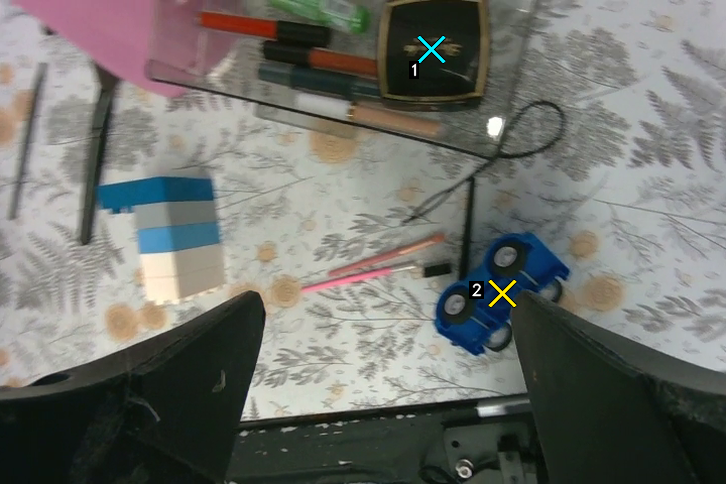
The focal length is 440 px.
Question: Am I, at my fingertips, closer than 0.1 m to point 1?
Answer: No.

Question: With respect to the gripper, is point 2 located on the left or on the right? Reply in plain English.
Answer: For point 2, it's right.

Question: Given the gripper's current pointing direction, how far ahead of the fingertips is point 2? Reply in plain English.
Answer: Close to 0.090 m.

